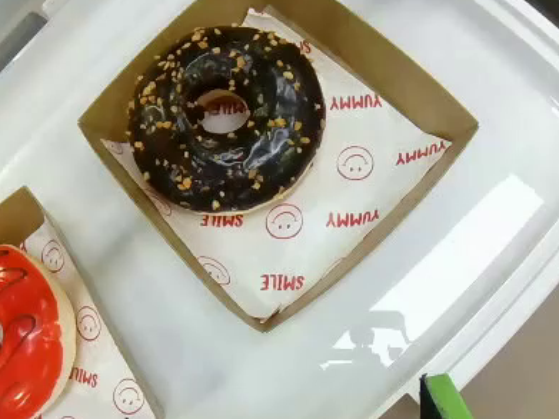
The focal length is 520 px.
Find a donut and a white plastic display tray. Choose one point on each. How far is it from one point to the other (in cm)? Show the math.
Donut: at (202, 169), depth ≈ 22.9 cm
White plastic display tray: at (262, 408), depth ≈ 23.7 cm
Difference across the image ≈ 11.5 cm
Depth difference = 23.7 − 22.9 = 0.8 cm
Distance = √(difference across the image² + depth difference²) = √(11.5² + 0.8²) = 11.5 cm
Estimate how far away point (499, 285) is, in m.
0.209
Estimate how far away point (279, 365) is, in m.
0.239
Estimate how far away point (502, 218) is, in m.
0.222
